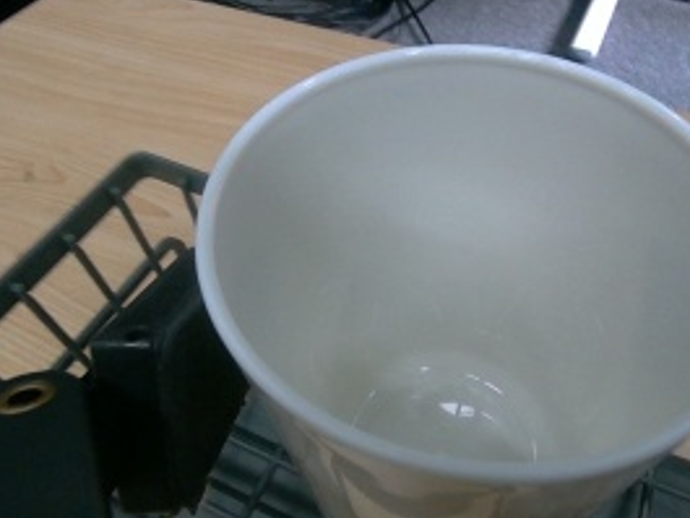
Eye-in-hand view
Please determine how far apart the white paper cup at pixel column 488, row 272 and the surface at column 524, row 287 are. (in m)
If it isn't there, say "missing".
Answer: 0.009
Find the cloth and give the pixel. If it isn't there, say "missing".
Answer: missing
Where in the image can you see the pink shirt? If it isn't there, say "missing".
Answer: missing
